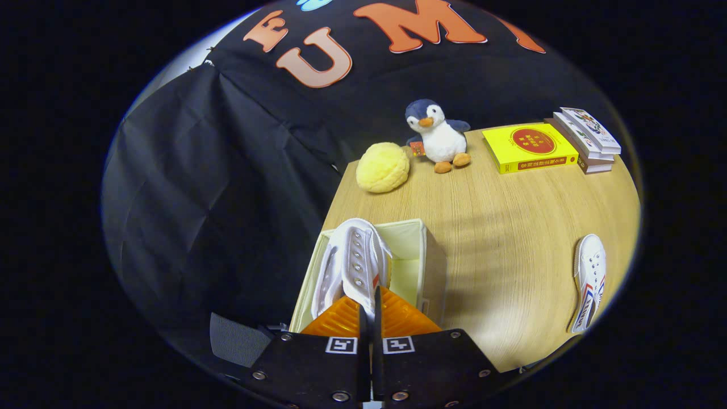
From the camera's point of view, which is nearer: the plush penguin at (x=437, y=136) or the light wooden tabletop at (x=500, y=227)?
The light wooden tabletop

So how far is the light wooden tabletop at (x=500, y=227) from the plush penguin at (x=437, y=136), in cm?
29.4 cm

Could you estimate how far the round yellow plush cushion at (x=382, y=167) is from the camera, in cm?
47.1 cm

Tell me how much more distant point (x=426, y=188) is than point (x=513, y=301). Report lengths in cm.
26.9 cm

